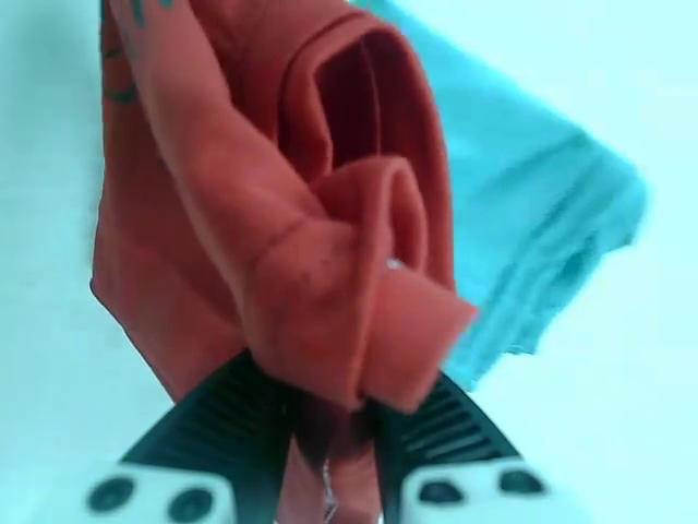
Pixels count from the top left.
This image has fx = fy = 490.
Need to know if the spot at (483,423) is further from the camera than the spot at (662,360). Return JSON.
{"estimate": false}
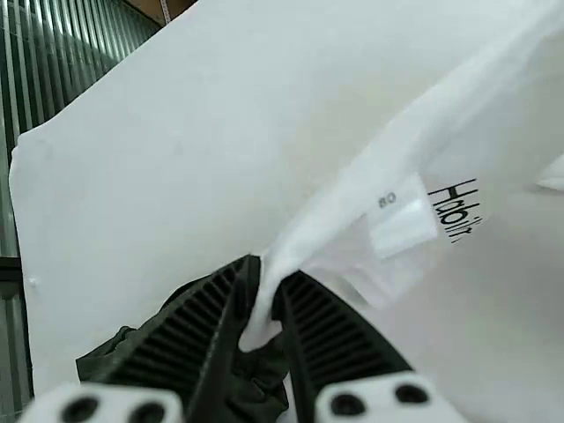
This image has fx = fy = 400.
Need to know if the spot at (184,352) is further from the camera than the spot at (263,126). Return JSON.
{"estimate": false}
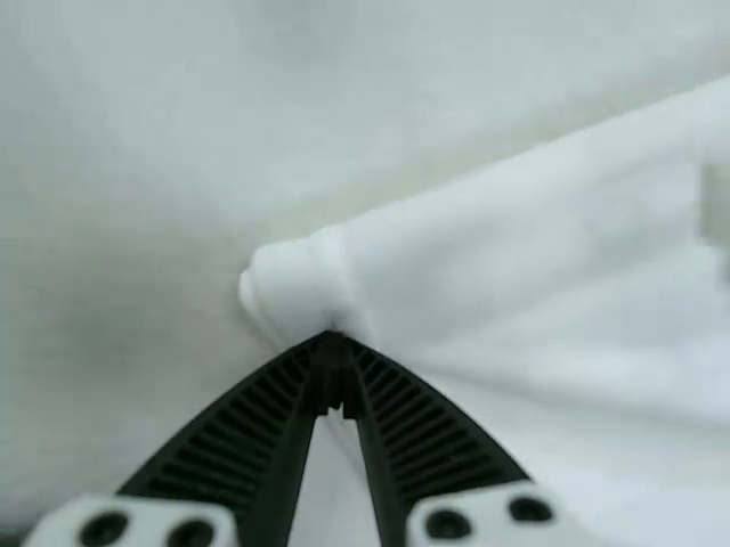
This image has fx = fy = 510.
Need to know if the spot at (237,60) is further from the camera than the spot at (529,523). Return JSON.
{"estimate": true}
